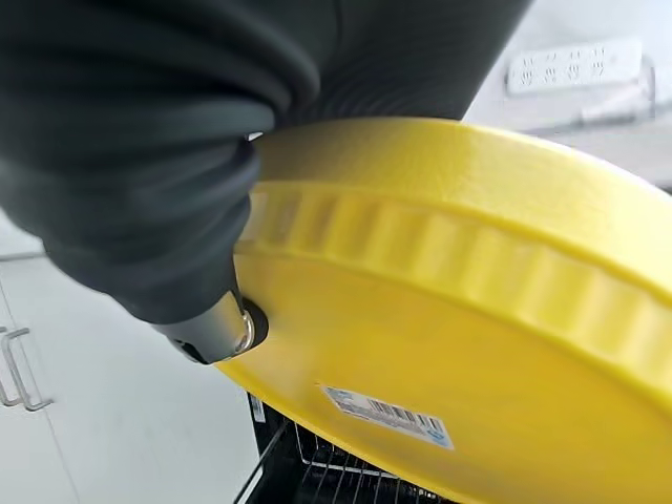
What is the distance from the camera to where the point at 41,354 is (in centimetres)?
51.6

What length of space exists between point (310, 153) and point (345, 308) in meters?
0.041

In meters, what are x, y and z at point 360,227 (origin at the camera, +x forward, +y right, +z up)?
(0.069, 0.008, 0.009)

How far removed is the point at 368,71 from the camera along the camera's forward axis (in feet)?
0.232

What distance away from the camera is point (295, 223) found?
0.247 feet

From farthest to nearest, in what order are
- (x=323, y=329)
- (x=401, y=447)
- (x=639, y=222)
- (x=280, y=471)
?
(x=280, y=471) > (x=401, y=447) > (x=323, y=329) > (x=639, y=222)

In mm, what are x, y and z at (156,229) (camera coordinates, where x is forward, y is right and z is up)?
(63, -31, 7)

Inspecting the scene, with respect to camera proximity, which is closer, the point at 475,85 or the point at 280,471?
the point at 475,85

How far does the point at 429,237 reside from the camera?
6.5cm

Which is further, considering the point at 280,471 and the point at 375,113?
the point at 280,471

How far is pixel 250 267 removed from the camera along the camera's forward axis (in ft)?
0.305

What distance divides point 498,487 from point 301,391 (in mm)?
102

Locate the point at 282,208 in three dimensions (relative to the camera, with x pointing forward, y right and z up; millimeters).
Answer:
(77, -9, 14)

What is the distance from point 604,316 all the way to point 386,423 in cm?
11.5

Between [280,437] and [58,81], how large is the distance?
0.436 m

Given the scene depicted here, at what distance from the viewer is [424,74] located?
70 millimetres

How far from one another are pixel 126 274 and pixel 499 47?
0.299 feet

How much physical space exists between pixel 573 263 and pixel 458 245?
20 millimetres

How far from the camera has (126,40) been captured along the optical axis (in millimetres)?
44

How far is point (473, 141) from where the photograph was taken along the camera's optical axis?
69mm

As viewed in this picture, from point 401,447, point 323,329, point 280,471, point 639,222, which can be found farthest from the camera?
point 280,471

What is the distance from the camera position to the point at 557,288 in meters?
0.062
